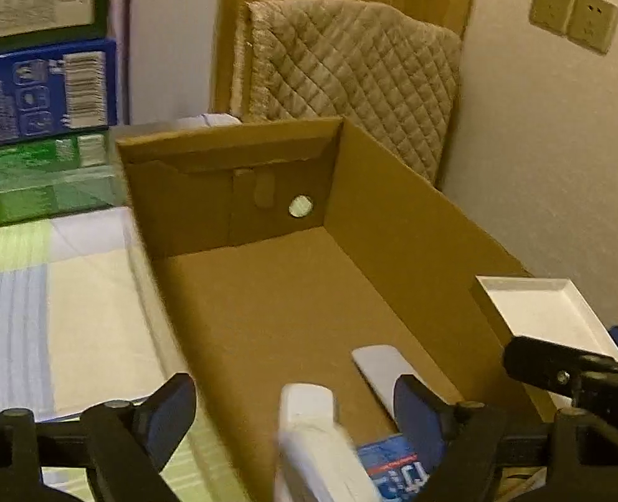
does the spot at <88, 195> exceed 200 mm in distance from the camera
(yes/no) yes
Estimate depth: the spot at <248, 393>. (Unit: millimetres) 331 mm
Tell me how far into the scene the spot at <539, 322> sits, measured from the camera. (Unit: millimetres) 218 mm
